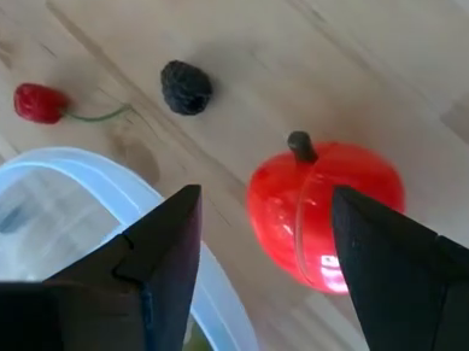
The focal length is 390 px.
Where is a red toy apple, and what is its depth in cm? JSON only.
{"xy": [292, 183], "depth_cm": 14.0}
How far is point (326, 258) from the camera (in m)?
0.13
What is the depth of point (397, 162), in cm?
16.8
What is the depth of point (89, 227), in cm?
21.8
